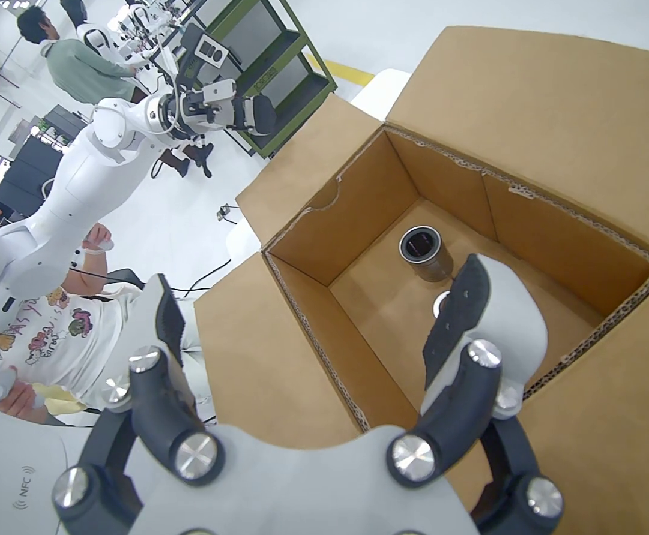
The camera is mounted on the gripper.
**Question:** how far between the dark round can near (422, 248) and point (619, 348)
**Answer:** 0.235 m.

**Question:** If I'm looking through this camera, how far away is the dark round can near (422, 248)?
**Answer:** 0.375 m.

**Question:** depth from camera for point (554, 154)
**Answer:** 0.210 m.

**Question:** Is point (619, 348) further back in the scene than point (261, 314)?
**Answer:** No.

